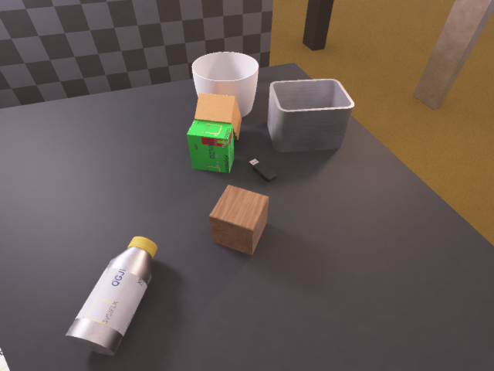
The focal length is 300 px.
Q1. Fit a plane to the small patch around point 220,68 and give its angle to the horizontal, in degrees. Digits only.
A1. 85

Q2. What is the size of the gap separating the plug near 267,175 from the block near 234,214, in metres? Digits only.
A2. 0.070

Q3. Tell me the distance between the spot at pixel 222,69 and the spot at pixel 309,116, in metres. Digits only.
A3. 0.241

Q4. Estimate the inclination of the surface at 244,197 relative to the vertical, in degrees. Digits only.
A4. 90

